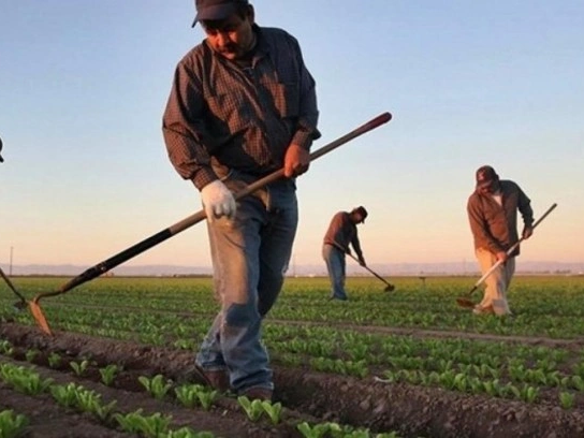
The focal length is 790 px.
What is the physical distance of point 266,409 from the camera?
12.4 feet

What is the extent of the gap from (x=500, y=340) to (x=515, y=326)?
72.5 inches

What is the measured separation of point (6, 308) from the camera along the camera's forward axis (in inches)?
484

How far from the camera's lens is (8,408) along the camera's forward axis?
408 centimetres

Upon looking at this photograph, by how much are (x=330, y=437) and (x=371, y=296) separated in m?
15.3

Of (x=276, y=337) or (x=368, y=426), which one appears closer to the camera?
(x=368, y=426)

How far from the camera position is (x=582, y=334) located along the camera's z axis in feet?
31.4

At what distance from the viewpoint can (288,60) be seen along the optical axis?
474cm

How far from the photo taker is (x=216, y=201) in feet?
14.2

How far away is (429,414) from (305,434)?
1437mm

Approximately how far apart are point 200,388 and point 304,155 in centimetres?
147

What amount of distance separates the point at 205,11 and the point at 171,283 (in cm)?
3383

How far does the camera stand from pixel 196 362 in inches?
200

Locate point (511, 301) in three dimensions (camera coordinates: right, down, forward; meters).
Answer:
(4.78, 1.79, 17.43)

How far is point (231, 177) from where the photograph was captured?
4.70 metres

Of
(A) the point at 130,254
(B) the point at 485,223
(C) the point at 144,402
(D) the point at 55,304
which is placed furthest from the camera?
(D) the point at 55,304

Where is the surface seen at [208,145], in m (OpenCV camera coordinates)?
(-0.50, -0.44, 4.70)

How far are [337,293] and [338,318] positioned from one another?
18.5 feet

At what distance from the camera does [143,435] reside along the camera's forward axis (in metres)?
3.45

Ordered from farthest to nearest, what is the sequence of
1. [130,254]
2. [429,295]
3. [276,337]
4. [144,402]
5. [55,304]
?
[429,295] → [55,304] → [276,337] → [130,254] → [144,402]

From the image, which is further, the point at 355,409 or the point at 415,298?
the point at 415,298

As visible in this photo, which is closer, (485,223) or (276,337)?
(276,337)

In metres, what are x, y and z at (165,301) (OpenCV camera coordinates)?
(-2.80, 1.82, 17.47)
